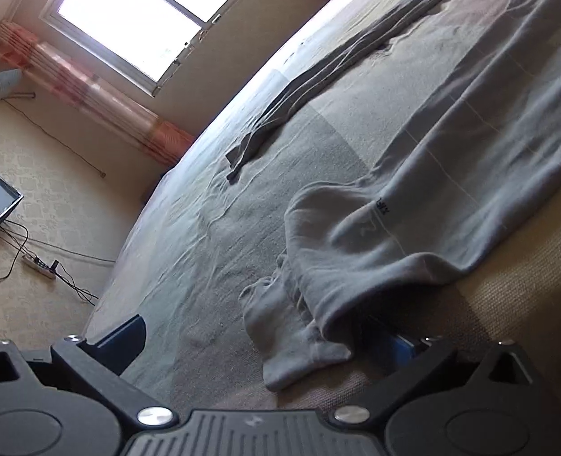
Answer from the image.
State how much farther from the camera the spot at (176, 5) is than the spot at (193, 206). around 61.1 inches
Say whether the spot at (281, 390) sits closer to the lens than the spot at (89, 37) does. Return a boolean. true
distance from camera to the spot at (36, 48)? around 74.7 inches
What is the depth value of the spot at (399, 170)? around 6.8 inches
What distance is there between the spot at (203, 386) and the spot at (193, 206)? around 16.9 inches
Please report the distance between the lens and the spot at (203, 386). around 8.9 inches
